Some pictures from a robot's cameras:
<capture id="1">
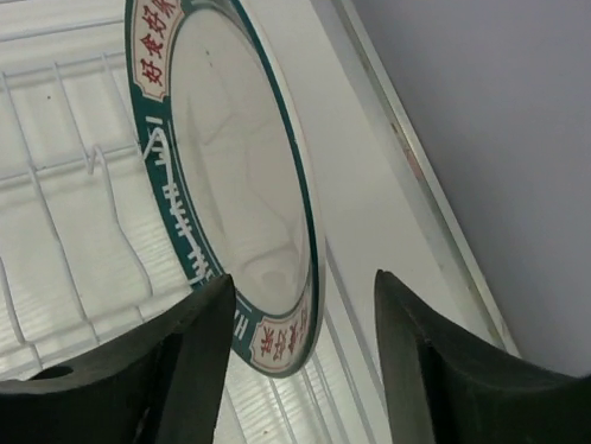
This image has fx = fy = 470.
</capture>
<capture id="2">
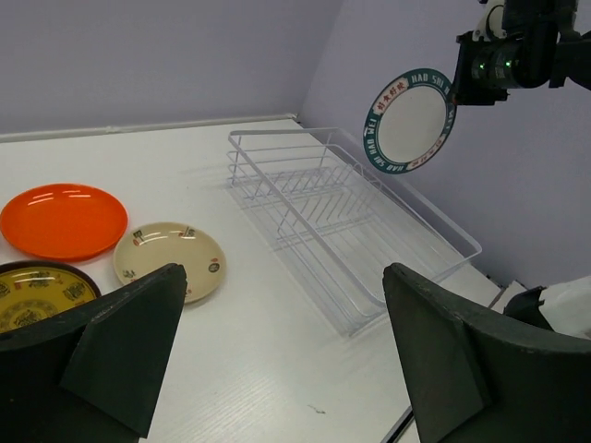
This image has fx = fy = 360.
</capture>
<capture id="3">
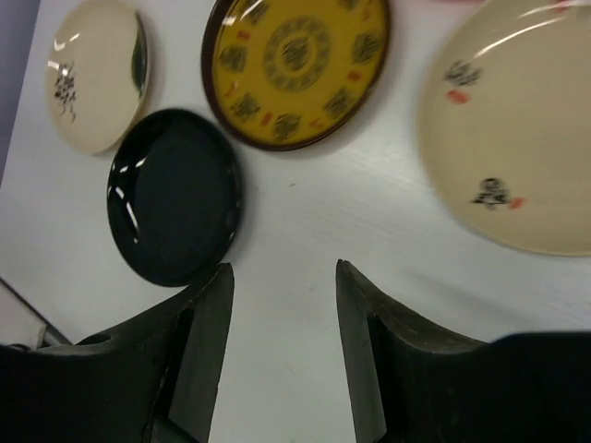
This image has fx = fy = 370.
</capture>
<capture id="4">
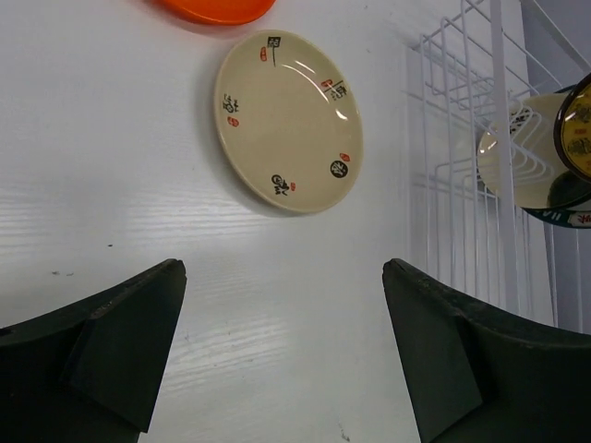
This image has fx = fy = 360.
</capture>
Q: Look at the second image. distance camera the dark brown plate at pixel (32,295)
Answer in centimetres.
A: 41.4 centimeters.
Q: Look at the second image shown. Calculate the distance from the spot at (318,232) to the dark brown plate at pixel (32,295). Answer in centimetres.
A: 45.4 centimeters.
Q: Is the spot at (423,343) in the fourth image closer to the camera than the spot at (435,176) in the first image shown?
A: Yes.
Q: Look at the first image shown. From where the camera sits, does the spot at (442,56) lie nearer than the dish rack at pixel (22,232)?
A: No.
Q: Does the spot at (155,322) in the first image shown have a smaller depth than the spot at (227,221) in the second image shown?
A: Yes.
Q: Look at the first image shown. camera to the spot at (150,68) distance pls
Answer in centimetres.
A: 26.5 centimeters.
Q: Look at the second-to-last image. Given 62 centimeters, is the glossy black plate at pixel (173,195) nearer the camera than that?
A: Yes.
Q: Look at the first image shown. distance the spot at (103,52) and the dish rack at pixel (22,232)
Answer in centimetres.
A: 13.1 centimeters.
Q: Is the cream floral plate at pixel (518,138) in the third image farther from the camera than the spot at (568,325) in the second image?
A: No.
